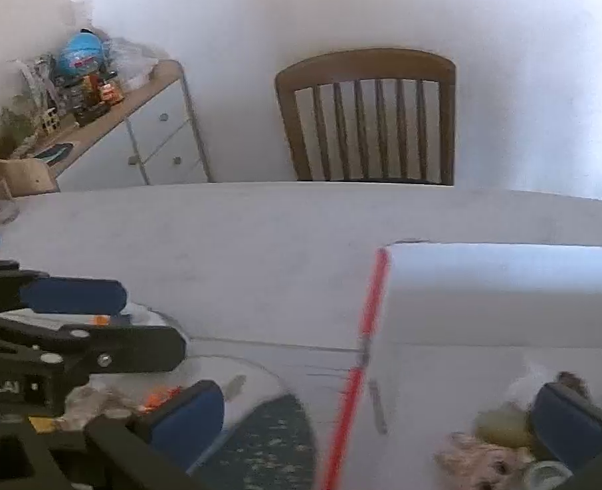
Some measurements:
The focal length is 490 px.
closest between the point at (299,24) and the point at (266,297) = point at (266,297)
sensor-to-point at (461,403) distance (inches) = 14.3
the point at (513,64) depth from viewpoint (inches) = 43.7
